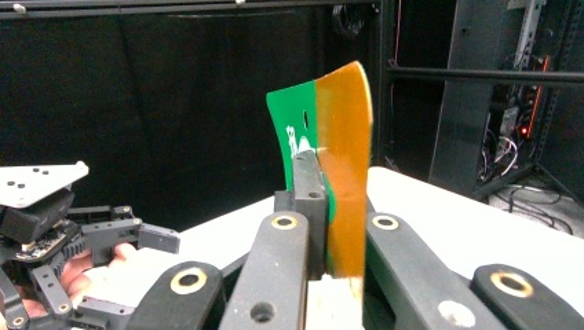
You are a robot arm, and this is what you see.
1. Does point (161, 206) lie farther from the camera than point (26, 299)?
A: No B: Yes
B
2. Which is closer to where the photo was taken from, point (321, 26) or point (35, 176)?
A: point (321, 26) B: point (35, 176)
B
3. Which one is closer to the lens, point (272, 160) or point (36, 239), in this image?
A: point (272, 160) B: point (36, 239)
B
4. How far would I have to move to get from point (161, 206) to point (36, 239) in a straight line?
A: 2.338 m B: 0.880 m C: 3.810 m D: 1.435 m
B
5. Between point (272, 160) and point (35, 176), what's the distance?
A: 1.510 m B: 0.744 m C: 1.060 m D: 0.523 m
C
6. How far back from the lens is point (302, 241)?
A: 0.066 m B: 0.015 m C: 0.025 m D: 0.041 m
A
